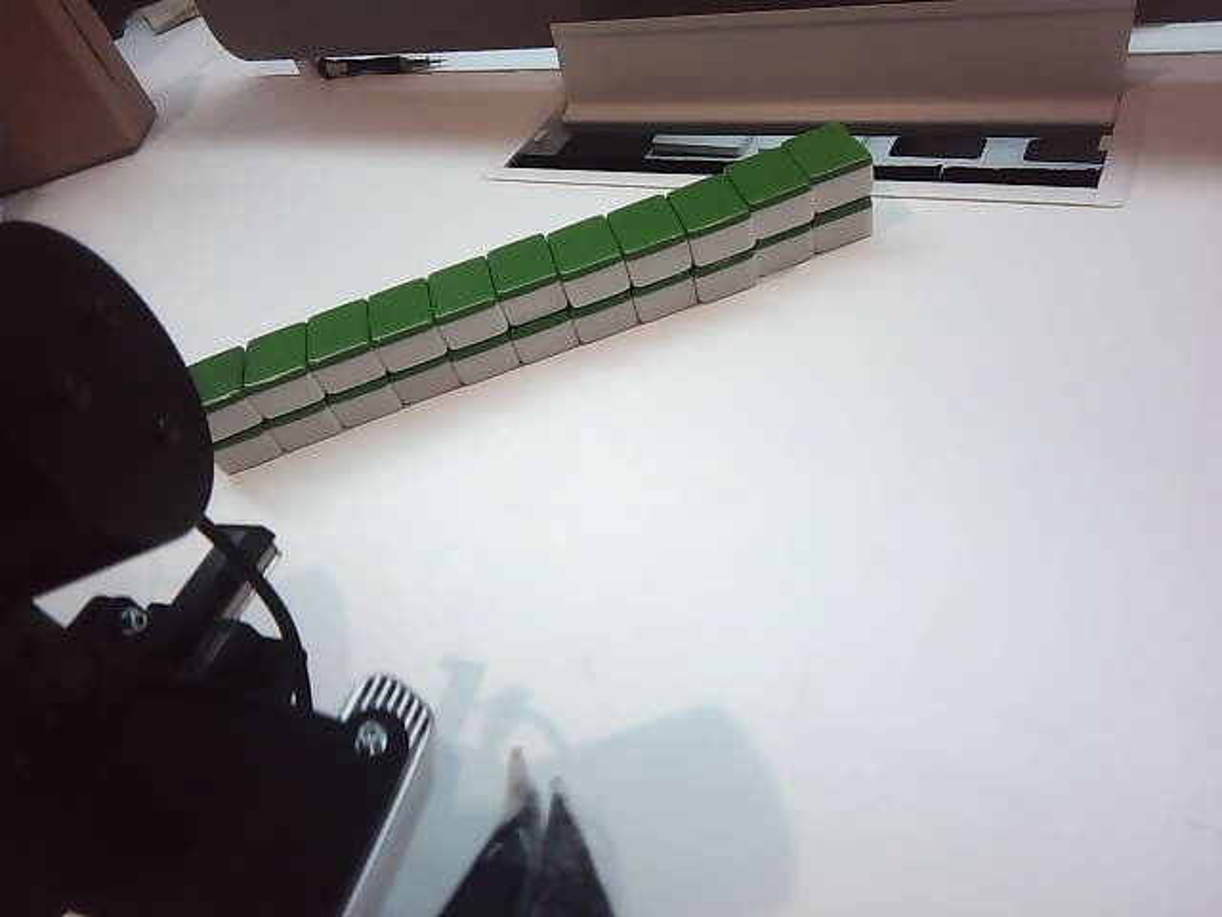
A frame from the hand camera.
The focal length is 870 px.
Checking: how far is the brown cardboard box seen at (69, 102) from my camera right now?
77.9 centimeters
